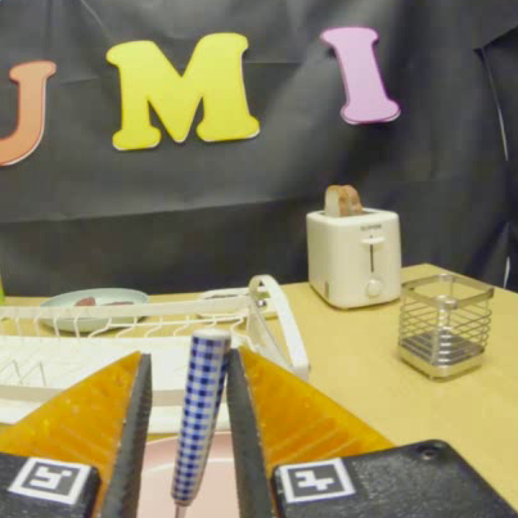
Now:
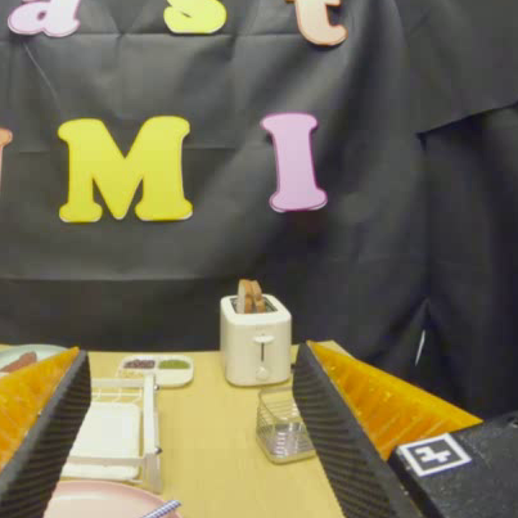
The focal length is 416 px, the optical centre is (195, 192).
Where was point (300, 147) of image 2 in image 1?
[364, 59]
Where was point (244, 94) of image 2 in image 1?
[299, 12]
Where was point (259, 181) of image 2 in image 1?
[326, 95]
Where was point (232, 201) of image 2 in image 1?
[300, 115]
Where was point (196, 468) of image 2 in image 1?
[338, 395]
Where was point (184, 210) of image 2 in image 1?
[250, 127]
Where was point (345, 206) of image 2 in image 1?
[415, 123]
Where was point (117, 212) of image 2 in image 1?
[177, 135]
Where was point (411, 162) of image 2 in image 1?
[474, 78]
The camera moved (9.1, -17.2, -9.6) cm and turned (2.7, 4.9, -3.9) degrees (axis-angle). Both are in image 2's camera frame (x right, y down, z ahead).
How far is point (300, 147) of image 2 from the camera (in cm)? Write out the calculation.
Match in image 1: (364, 59)
Lens distortion: too large to triangulate
Estimated depth ~ 111.9 cm
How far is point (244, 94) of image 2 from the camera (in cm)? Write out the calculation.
Match in image 1: (299, 12)
Lens distortion: too large to triangulate
Estimated depth ~ 113.4 cm
